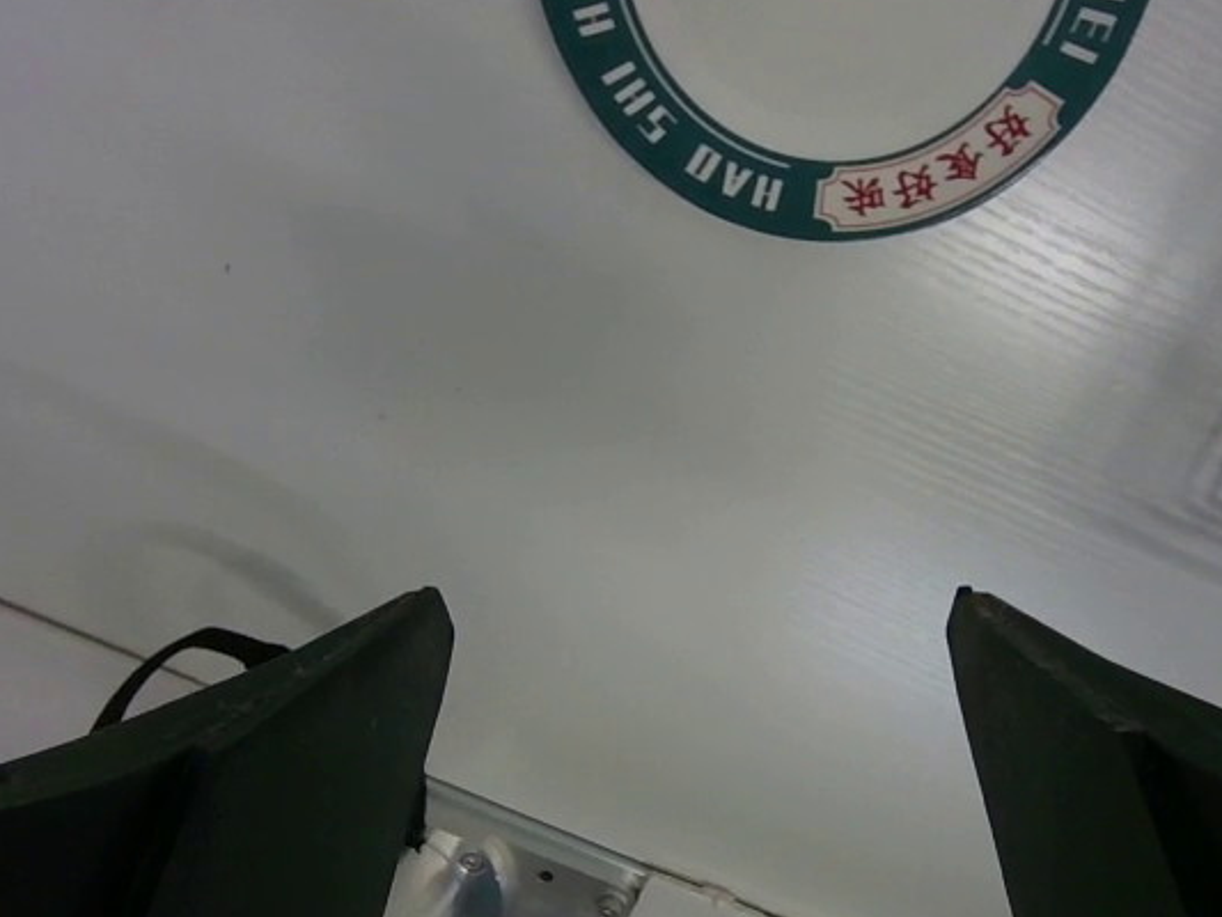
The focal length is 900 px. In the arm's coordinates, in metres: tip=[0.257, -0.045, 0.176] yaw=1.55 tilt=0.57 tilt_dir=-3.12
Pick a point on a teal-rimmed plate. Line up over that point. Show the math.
Teal-rimmed plate: at (796, 177)
Going straight down, the gripper lands at: (726, 403)
Gap right in the image ≈ 0.023 m
Gap up in the image ≈ 0.075 m
Image right, in the arm's axes = (cos(yaw), sin(yaw)) = (cos(1.55), sin(1.55)) = (0.021, 1.000)
Image up, in the arm's axes = (-sin(yaw), cos(yaw)) = (-1.000, 0.021)
Move = gap right × image right + gap up × image up = 0.023 × (0.021, 1.000) + 0.075 × (-1.000, 0.021) = (-0.075, 0.025) m
Target = tip + move = (0.257, -0.045) + (-0.075, 0.025) = (0.182, -0.020) m
Distance to move = √((-0.075)² + 0.025²) = 0.079 m
Already lined up (within 0.02 m)? 0.079 ≥ 0.02, so no
